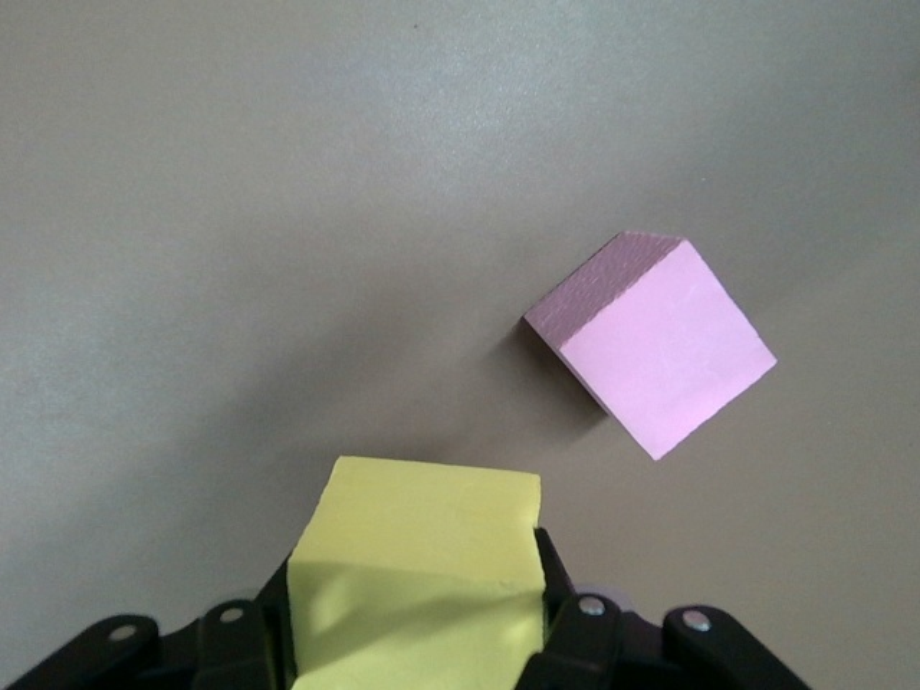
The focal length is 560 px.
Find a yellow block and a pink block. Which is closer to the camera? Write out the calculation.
Yellow block: at (417, 574), depth ≈ 12.0 cm
Pink block: at (647, 327), depth ≈ 19.8 cm
Compare the depths: 12.0 < 19.8
Closer to the camera: yellow block
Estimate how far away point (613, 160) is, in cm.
23.9
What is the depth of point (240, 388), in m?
0.25
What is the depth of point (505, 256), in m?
0.24
